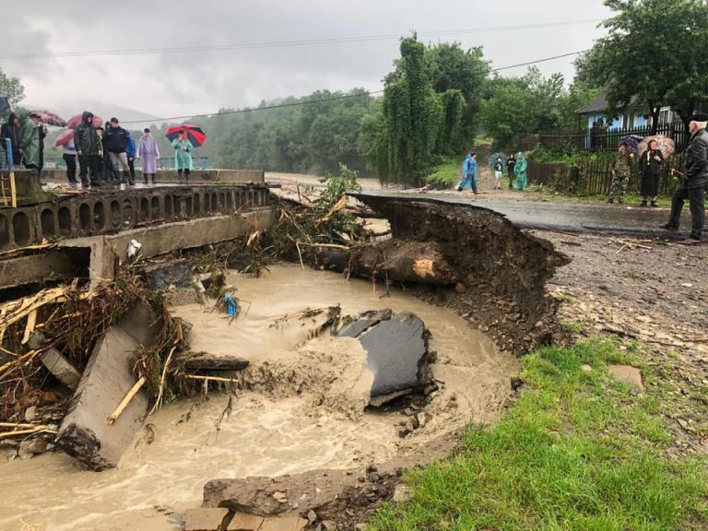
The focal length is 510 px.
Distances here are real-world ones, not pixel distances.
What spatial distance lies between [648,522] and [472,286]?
6720 mm

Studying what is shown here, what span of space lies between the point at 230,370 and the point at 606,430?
14.9 ft

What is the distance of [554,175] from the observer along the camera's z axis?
61.5 ft

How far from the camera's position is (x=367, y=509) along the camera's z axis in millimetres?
3193

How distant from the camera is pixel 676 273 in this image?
6.58 m

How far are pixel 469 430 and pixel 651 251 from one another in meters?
5.41

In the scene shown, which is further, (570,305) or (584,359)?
(570,305)

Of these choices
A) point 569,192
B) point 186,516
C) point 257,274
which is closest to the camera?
point 186,516

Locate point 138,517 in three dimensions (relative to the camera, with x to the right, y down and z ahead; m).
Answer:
(-1.75, 2.05, 4.15)

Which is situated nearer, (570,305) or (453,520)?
(453,520)

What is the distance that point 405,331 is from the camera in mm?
7305

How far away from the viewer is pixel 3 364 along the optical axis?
20.0 feet

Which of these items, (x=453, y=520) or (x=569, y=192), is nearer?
(x=453, y=520)

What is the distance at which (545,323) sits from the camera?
19.4 feet

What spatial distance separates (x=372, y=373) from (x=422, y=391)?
661 mm

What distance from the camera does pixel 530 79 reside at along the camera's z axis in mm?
43062

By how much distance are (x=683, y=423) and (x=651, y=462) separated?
71 cm

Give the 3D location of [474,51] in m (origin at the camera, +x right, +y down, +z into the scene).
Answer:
(10.07, -17.94, 42.72)

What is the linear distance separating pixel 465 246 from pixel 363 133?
124 feet

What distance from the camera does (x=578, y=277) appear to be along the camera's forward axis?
21.6 feet

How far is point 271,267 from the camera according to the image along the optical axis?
41.4 ft

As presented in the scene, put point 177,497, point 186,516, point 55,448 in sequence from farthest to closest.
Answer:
point 55,448
point 177,497
point 186,516

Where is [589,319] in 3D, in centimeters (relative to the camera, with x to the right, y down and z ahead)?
(247, 56, 534)
